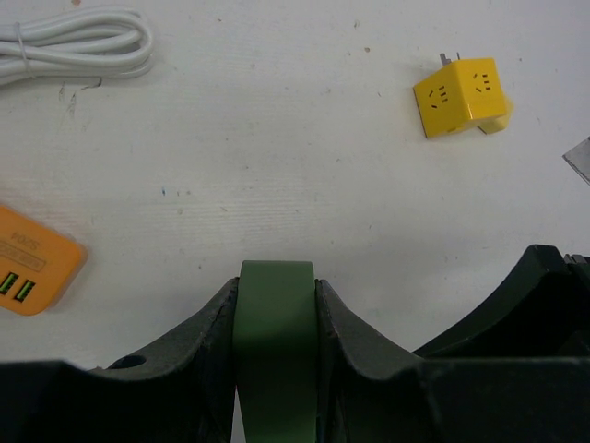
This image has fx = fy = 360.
Query: how far the surface at (81,263) from the surface at (71,337)
a) 5.0cm
b) 21.0cm
c) 2.4cm
d) 10.2cm
Result: a
Query: does the surface at (81,263) exceed 40cm in distance from the camera
a) No
b) Yes
Result: a
Query: Report the point-to-point distance between the surface at (225,89) and the surface at (137,274).
a) 16.4cm
b) 28.8cm
Result: a
Query: Quick check: how far is the surface at (320,161) from the surface at (289,89)?
a) 7.1cm
b) 10.0cm
Result: a
